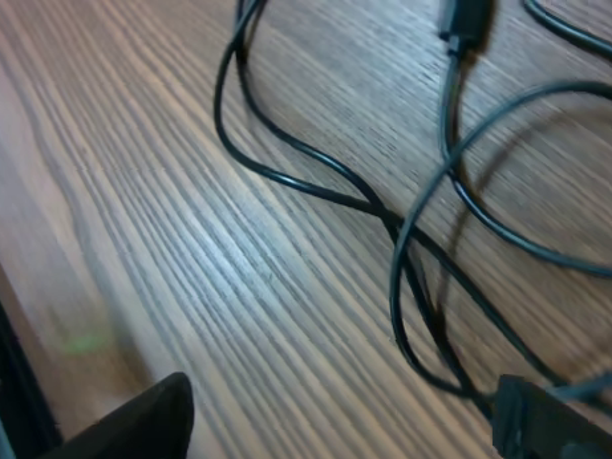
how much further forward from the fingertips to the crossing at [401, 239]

6 centimetres.

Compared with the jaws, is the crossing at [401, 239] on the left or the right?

Right.

